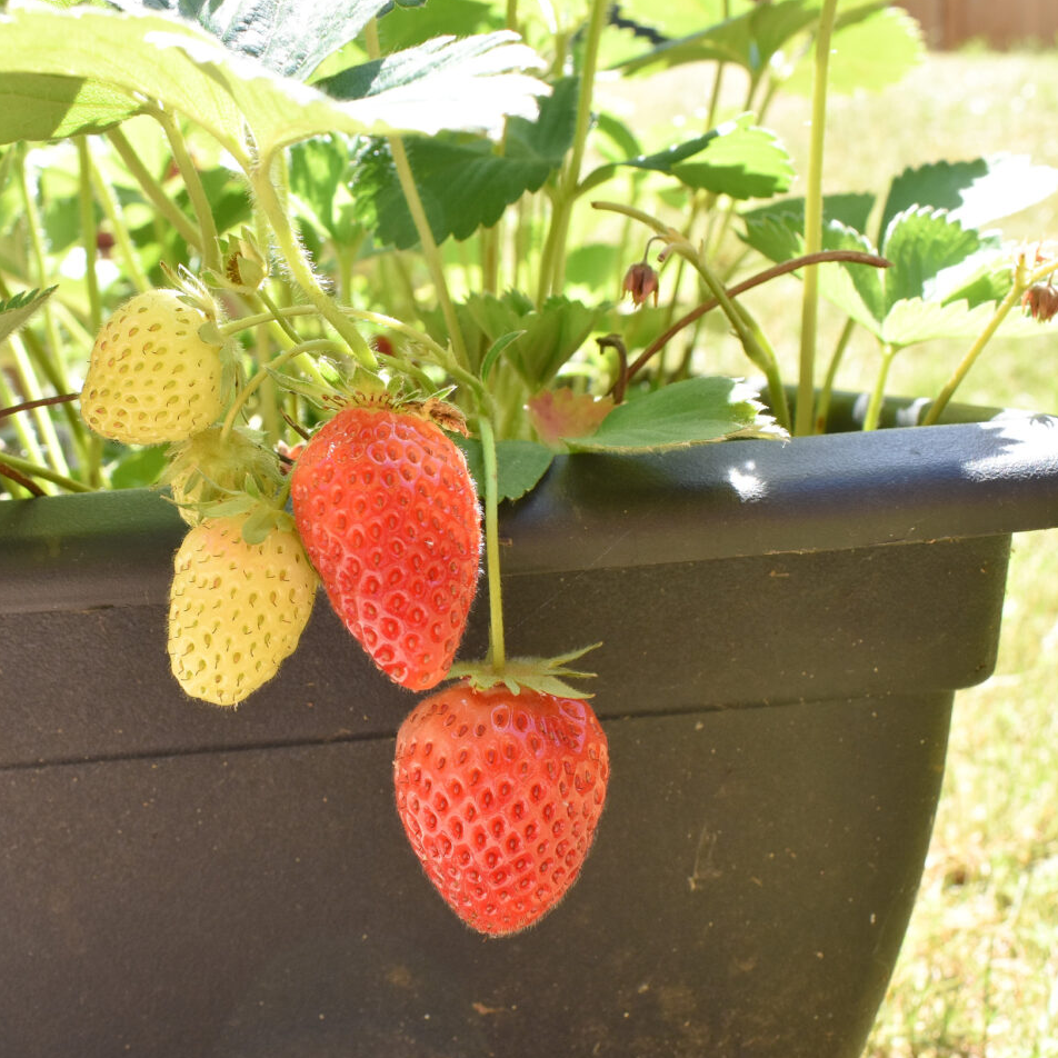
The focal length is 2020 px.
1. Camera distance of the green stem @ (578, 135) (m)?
0.395
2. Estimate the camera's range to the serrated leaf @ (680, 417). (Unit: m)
0.318
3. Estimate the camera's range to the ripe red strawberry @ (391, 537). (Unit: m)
0.278
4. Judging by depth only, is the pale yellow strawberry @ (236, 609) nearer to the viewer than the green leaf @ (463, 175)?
yes
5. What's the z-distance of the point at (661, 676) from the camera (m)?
0.334
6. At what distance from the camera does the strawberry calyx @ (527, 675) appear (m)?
0.296
